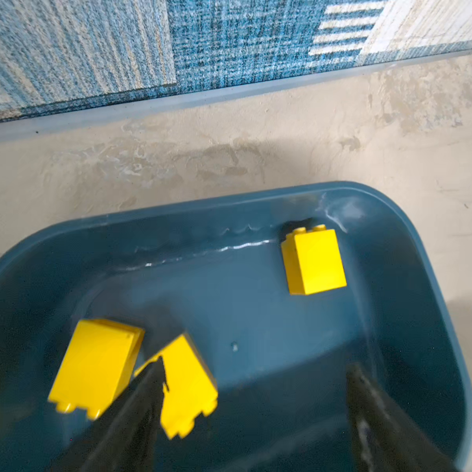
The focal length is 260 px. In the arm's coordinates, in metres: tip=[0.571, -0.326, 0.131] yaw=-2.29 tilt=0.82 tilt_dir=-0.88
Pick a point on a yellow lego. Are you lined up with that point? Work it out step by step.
Yellow lego: at (313, 264)
Going straight down, the gripper lands at: (229, 355)
Offset right in the image ≈ 0.054 m
Offset up in the image ≈ 0.055 m
Image right, in the arm's axes = (cos(yaw), sin(yaw)) = (cos(-2.29), sin(-2.29)) = (-0.659, -0.752)
Image up, in the arm's axes = (-sin(yaw), cos(yaw)) = (0.752, -0.659)
Move = offset right * image right + offset up * image up = 0.054 * (-0.659, -0.752) + 0.055 * (0.752, -0.659) = (0.006, -0.077) m
Goal = tip + move = (0.571, -0.326) + (0.006, -0.077) = (0.577, -0.403) m
Length of the move = sqrt(0.006^2 + (-0.077)^2) = 0.077 m
Lined up (within 0.02 m)? 0.077 >= 0.02, so no
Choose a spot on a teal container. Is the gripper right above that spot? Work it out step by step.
Teal container: at (169, 269)
Going straight down, the gripper lands at: (229, 355)
Offset right in the image ≈ -0.046 m
Offset up in the image ≈ 0.054 m
Image right, in the arm's axes = (cos(yaw), sin(yaw)) = (cos(-2.29), sin(-2.29)) = (-0.659, -0.752)
Image up, in the arm's axes = (-sin(yaw), cos(yaw)) = (0.752, -0.659)
Move = offset right * image right + offset up * image up = -0.046 * (-0.659, -0.752) + 0.054 * (0.752, -0.659) = (0.071, -0.001) m
Goal = tip + move = (0.571, -0.326) + (0.071, -0.001) = (0.642, -0.327) m
Length of the move = sqrt(0.071^2 + (-0.001)^2) = 0.071 m
Lined up (within 0.02 m)? 0.071 >= 0.02, so no
